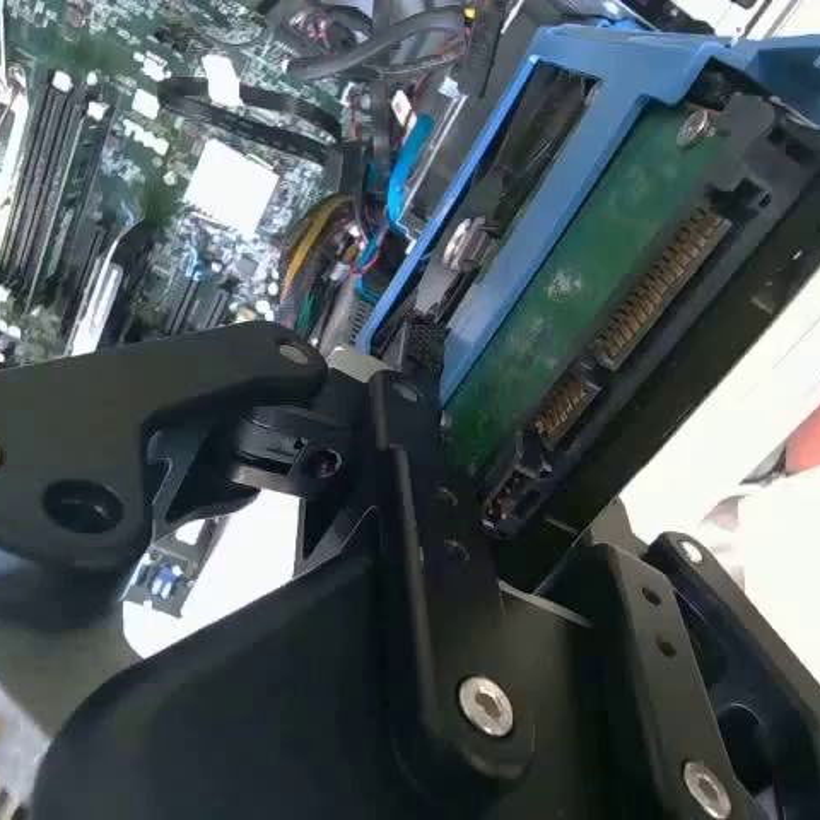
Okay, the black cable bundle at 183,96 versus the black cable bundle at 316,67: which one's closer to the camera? the black cable bundle at 316,67
